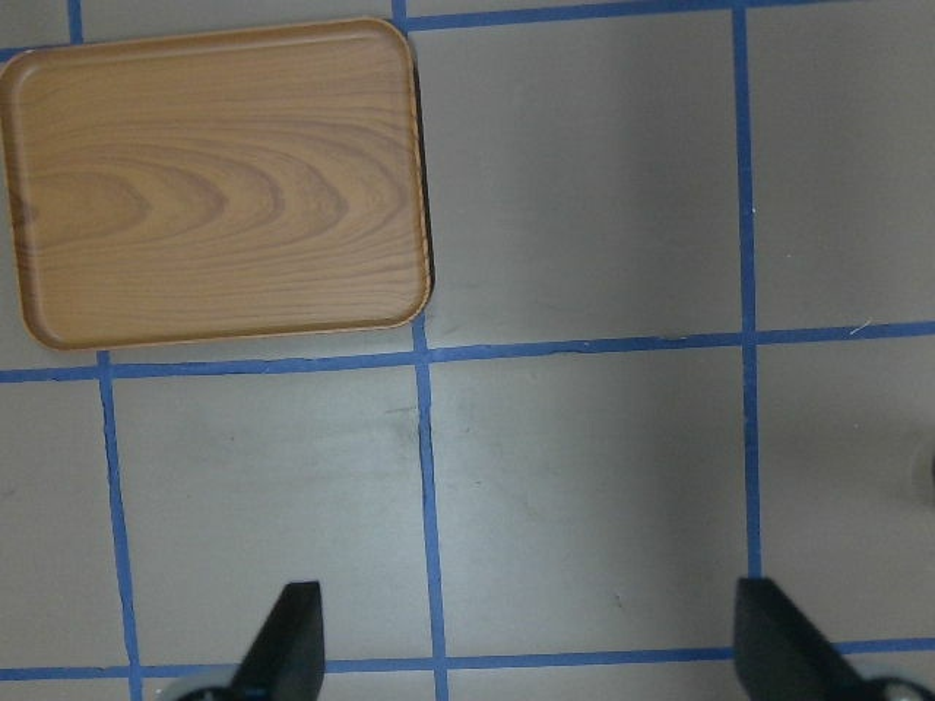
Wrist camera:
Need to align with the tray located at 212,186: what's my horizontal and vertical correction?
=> 20.4cm left, then 14.4cm up
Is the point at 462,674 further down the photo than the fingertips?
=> yes
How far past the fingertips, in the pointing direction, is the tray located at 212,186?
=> approx. 35.7cm
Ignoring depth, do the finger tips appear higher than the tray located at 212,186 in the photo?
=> no
